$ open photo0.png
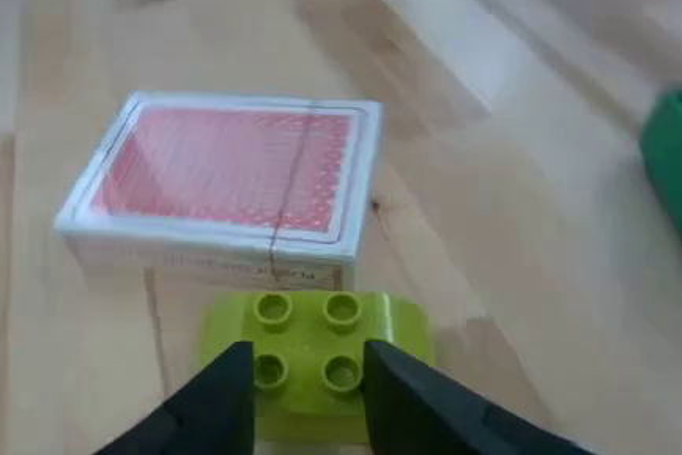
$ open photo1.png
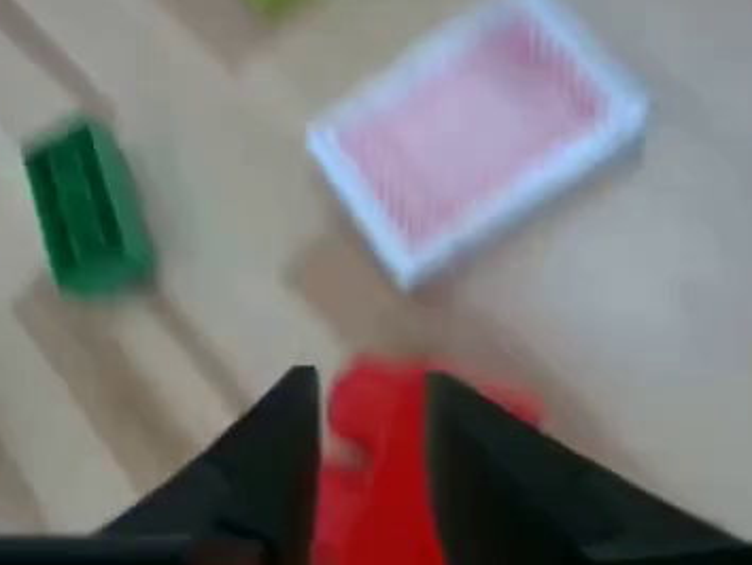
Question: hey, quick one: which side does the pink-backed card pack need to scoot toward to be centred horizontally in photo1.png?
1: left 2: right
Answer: 1

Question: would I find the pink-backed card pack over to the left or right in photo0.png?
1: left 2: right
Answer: 1

